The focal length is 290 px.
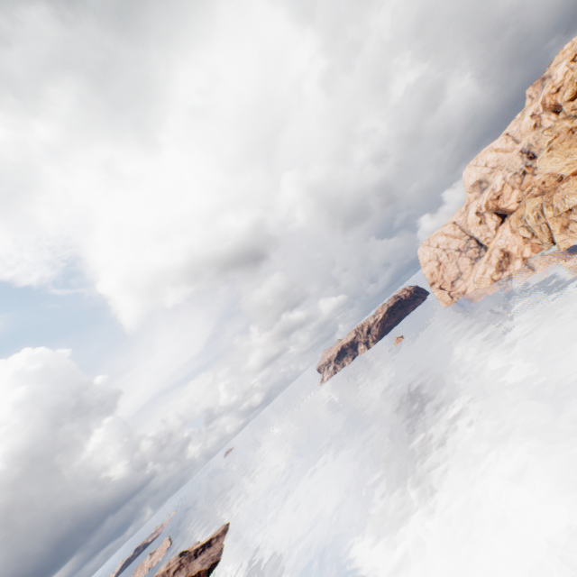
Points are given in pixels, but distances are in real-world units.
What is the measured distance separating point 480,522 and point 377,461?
102 ft

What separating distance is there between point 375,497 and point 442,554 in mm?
20092

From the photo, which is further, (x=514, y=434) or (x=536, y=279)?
(x=536, y=279)

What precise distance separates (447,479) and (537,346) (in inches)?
1199

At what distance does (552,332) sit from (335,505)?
5470 cm

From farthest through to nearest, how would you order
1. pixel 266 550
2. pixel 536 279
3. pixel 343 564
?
pixel 536 279 > pixel 266 550 > pixel 343 564

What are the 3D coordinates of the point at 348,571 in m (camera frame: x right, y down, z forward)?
(8.90, 41.97, 42.84)

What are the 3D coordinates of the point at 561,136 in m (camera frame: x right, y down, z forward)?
(74.15, -41.30, 78.44)

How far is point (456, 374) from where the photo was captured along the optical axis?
68375 mm

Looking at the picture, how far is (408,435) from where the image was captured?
61.9 m

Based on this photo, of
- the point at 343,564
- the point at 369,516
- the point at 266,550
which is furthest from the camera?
the point at 266,550

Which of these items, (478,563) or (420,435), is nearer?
(478,563)

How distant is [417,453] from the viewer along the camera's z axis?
2126 inches

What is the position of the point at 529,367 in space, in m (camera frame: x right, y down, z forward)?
(42.08, 13.77, 50.34)

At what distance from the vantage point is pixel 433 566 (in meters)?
33.6

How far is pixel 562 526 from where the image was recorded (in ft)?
89.6

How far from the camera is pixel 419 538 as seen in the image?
125 feet

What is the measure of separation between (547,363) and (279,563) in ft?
208

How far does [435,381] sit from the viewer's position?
241 ft

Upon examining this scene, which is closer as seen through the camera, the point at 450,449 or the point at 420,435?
the point at 450,449

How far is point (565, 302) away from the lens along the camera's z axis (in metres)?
58.7

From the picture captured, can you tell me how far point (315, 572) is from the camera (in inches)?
1895

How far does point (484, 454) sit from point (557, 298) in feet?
139
